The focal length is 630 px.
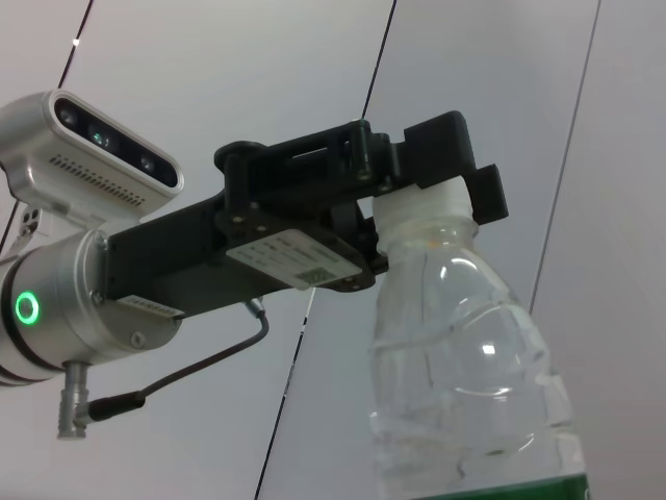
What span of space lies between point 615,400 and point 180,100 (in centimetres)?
61.9

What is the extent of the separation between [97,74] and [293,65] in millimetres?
270

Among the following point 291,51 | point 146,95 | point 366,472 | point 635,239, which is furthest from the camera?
point 291,51

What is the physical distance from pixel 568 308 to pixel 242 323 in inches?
18.05

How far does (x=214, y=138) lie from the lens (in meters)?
0.85

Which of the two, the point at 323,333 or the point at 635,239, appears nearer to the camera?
the point at 635,239

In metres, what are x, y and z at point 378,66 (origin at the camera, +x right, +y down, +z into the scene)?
(0.059, -0.288, 0.981)

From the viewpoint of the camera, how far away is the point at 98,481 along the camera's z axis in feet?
2.55

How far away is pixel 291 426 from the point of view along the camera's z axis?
2.852ft

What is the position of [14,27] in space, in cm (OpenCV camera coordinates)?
(-37.5, -25.8, 73.1)

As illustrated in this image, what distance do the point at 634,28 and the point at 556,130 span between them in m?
0.11

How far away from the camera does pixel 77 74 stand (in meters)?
0.76

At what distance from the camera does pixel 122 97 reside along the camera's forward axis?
0.79 m

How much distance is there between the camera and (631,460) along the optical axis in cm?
47.6

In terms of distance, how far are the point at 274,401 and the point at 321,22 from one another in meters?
0.55

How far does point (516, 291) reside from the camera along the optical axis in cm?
61.8

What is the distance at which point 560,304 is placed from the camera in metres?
0.57

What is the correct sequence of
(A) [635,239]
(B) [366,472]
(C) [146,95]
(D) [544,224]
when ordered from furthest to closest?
(C) [146,95], (B) [366,472], (D) [544,224], (A) [635,239]

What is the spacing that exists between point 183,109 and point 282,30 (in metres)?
0.19

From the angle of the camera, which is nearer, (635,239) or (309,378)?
(635,239)

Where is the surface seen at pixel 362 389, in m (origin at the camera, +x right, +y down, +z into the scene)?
(0.027, 0.167, 0.767)

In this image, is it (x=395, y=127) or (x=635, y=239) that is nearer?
(x=635, y=239)

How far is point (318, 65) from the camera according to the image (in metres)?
0.93
